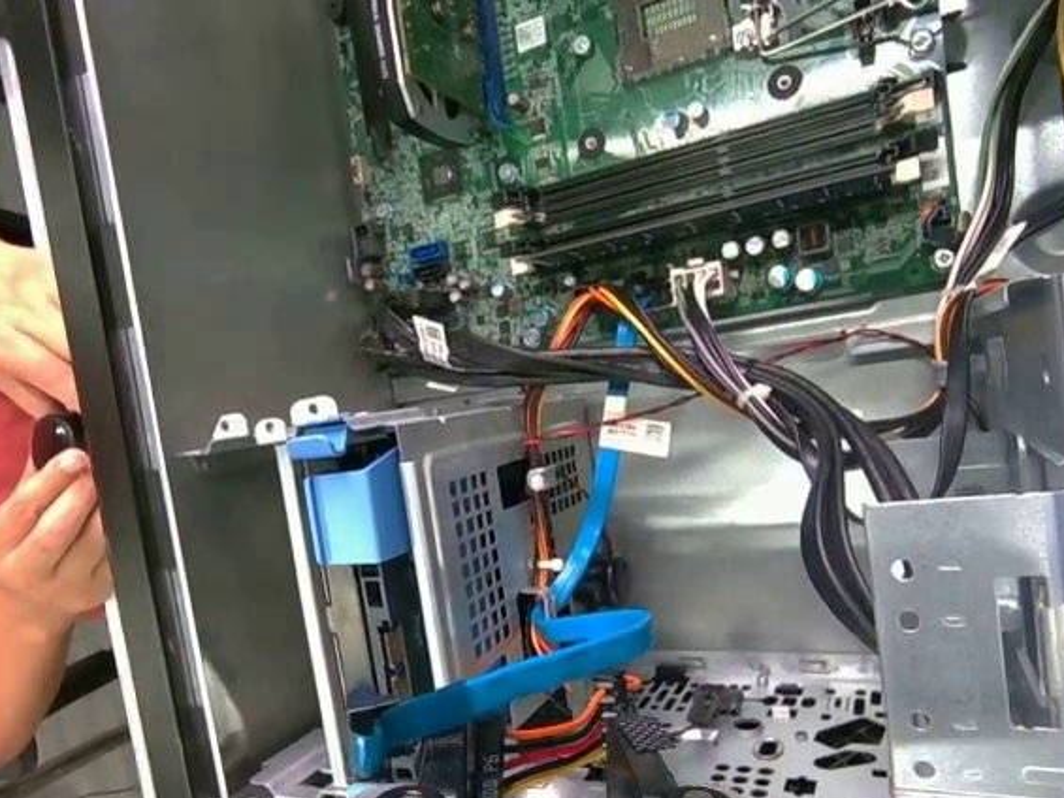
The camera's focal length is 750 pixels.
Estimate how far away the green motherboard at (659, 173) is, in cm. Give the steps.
Physical size ≈ 24.9 cm
Endpoints: (353, 173), (946, 173)
Apparent size = 946 - 353 = 593 px
Distance from the camera = focal length · physical size / apparent size = 750 · 24.9 / 593 = 31.5 cm
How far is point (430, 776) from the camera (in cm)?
13.5
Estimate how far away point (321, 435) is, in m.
0.21
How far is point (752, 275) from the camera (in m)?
0.28
